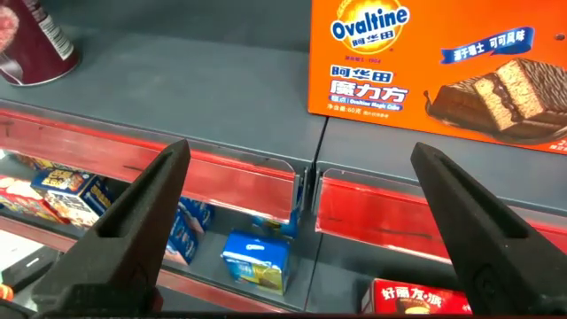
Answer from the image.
> Give the depth of the spot at [48, 257] relative to the camera.
(A) 1721 millimeters
(B) 5940 millimeters
(C) 926 millimeters
(D) 3197 millimeters
(C)
> Where along the depth axis is the spot at [490, 126], counting from the camera?
(A) 85 millimeters
(B) 408 millimeters
(C) 187 millimeters
(D) 39 millimeters
(C)
> what is distance between the spot at [86, 53] and the spot at [490, 126]
(A) 663 millimeters
(B) 373 millimeters
(B)
